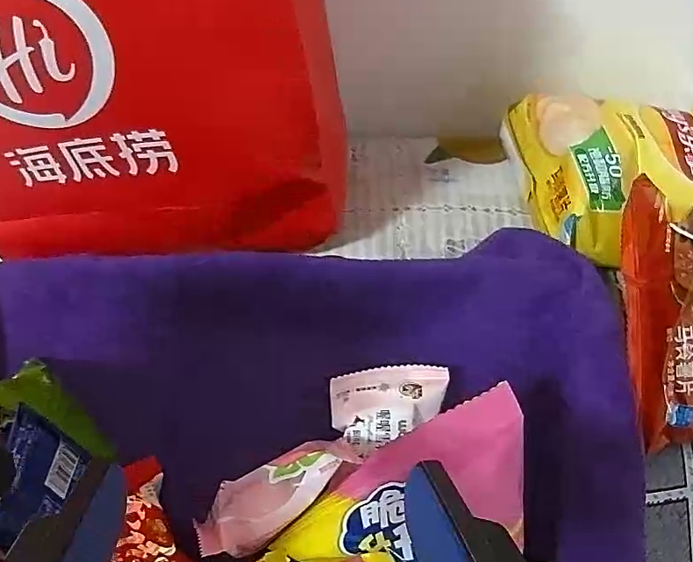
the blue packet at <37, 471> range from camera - 6.8 in.
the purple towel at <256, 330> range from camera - 10.1 in.
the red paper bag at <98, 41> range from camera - 7.0 in.
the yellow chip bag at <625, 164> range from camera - 9.9 in.
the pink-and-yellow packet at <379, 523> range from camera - 6.4 in.
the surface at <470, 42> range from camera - 12.2 in.
